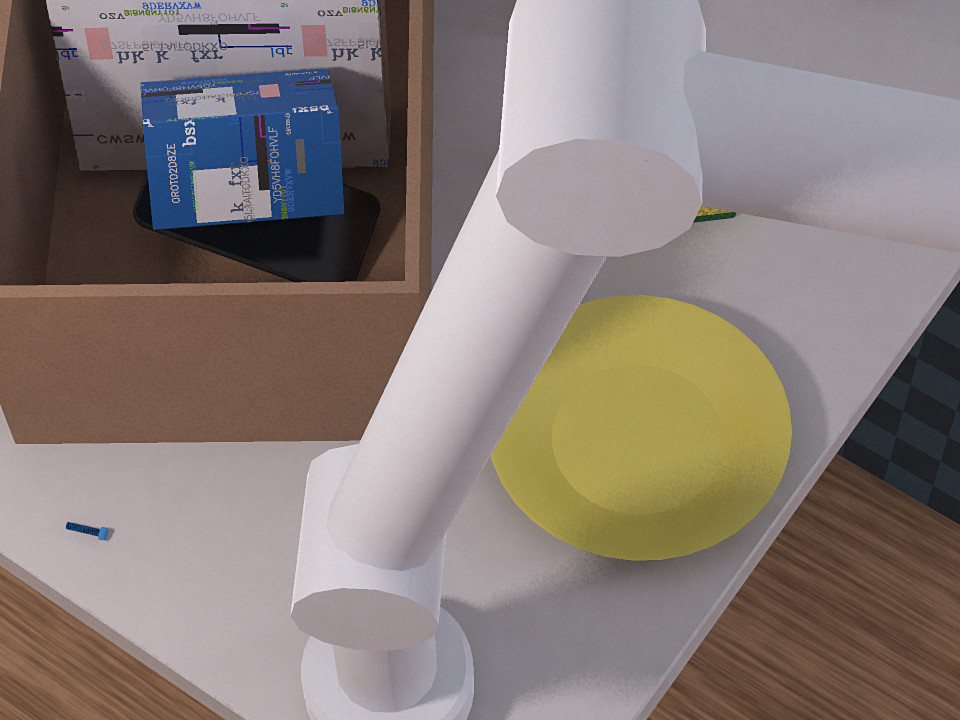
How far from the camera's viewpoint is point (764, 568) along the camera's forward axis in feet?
8.039

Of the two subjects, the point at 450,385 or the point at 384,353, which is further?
the point at 384,353

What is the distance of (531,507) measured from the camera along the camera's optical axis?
1.418 metres

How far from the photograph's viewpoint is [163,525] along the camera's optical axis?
4.722 feet

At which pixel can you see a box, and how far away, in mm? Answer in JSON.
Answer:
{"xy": [242, 148], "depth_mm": 1427}

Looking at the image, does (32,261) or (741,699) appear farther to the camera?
(741,699)

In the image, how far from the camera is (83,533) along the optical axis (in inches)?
56.59

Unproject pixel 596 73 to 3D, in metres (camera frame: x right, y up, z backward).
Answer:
(0.042, 0.104, -0.851)

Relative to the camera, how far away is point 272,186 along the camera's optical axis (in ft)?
4.729

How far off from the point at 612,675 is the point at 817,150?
1.903 feet

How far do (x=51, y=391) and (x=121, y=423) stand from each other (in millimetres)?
54

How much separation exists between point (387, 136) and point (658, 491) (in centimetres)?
30.3

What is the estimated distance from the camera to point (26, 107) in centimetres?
147.7

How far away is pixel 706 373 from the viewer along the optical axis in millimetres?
1479

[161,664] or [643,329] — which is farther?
[643,329]

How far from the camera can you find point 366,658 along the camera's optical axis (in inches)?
50.08

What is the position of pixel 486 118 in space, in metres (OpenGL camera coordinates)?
(0.004, 0.164, -1.596)

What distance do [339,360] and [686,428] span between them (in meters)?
0.230
